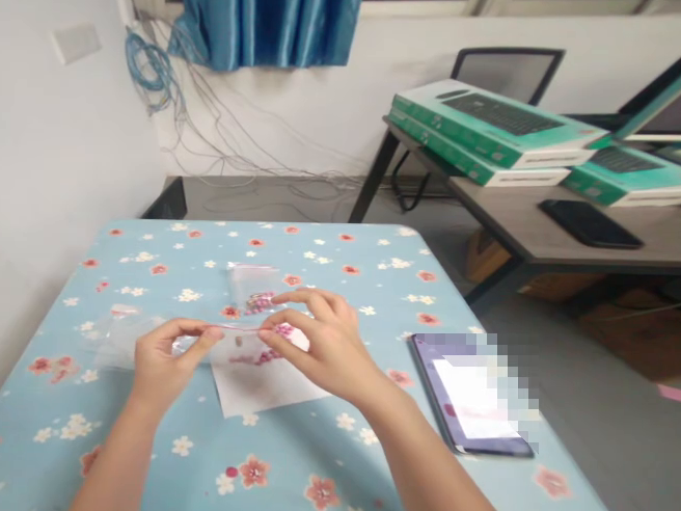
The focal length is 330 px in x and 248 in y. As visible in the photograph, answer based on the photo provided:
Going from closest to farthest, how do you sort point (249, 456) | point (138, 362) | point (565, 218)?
1. point (138, 362)
2. point (249, 456)
3. point (565, 218)

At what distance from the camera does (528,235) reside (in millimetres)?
626

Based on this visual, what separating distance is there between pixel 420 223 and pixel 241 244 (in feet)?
4.89

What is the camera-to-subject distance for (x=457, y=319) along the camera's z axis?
53.4 cm

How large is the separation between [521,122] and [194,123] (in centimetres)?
154.9

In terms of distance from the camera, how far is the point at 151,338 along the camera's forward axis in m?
0.27

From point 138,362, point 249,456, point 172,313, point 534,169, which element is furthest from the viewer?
point 534,169

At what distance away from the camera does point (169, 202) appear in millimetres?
1268

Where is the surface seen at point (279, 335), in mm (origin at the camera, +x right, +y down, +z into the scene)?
(-55, 98, 303)

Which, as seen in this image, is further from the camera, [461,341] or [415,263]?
[415,263]

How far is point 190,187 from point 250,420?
1829 millimetres

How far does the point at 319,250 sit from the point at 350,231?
0.10 m

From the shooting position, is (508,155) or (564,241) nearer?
(564,241)

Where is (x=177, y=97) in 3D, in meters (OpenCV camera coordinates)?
(-0.770, -1.035, 1.459)

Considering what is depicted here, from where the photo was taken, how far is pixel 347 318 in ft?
1.08

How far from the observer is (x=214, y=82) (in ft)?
5.05

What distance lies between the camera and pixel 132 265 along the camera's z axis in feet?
1.55

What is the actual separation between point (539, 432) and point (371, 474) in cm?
18.3

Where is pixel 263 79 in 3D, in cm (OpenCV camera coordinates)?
(-36.8, -115.0, 159.7)

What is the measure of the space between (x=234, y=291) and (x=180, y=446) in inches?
9.92

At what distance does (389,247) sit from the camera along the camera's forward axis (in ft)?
2.12

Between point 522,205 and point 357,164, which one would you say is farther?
point 357,164

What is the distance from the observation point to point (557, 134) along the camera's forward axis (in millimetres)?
772
